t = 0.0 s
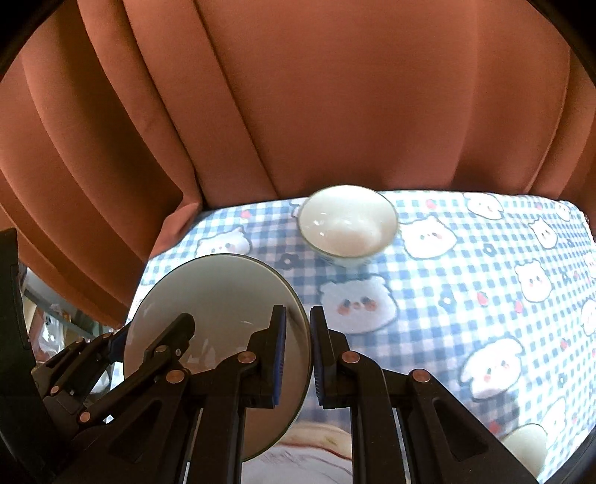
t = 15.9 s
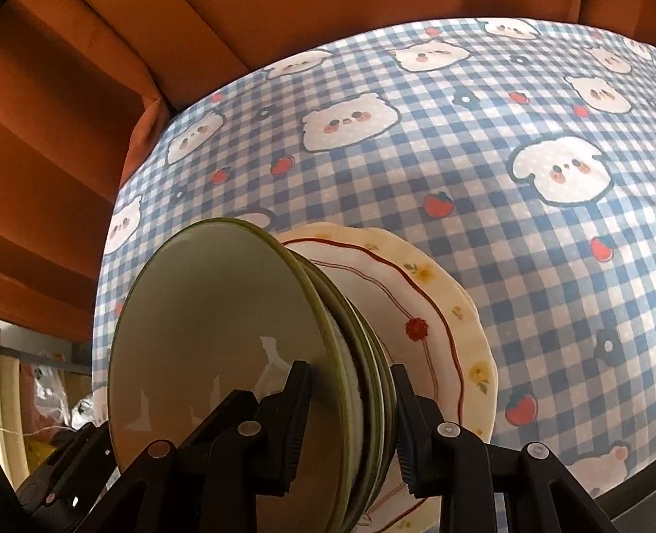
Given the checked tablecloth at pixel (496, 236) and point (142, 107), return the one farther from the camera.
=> point (142, 107)
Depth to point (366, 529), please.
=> ~0.108 meters
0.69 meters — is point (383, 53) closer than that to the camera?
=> yep
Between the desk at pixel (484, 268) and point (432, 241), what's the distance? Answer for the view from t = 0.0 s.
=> ~0.100 meters
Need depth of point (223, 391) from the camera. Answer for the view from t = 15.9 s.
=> ~0.130 meters
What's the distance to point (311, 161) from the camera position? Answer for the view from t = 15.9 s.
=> ~0.276 meters
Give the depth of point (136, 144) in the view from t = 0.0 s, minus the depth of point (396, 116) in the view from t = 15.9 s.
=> 0.063 meters
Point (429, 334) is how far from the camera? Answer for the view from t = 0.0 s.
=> ~0.230 meters
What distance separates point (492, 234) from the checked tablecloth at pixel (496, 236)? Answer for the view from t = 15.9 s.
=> ~0.003 meters
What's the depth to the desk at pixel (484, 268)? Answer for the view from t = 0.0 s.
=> ~0.263 meters
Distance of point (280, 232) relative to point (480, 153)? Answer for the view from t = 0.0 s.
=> ~0.397 meters
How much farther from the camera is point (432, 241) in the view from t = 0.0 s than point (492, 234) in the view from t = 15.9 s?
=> 0.110 meters
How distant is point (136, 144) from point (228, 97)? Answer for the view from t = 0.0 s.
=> ~0.245 meters
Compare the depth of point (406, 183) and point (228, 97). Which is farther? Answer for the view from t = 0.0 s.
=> point (406, 183)
